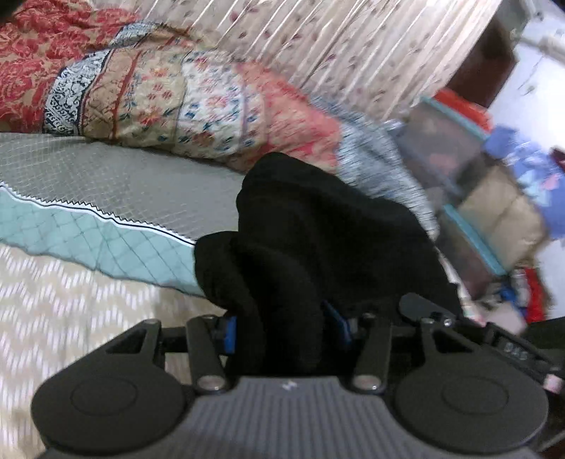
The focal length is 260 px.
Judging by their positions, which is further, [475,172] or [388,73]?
[388,73]

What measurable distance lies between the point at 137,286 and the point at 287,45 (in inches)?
43.01

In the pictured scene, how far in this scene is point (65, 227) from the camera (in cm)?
22.3

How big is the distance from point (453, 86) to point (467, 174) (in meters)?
0.784

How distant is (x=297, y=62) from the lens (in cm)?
95.3

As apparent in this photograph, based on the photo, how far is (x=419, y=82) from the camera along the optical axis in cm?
110.7

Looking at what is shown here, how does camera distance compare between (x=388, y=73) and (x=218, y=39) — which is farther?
(x=388, y=73)

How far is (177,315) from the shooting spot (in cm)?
24.6

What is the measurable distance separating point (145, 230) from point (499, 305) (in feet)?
3.279

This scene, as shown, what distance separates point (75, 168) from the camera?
0.922 ft

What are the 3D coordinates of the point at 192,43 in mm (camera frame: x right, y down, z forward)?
(-258, -531, 523)

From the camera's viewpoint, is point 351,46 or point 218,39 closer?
point 218,39

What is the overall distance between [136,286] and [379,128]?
100.3 cm

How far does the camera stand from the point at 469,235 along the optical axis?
785mm

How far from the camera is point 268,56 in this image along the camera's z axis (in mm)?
906

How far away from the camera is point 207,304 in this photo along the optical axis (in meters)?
0.277

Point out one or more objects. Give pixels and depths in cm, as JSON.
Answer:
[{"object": "bed cover", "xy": [117, 184], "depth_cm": 31.3}]

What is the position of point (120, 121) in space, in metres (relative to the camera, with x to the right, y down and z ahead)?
(-0.278, -0.198, 0.336)
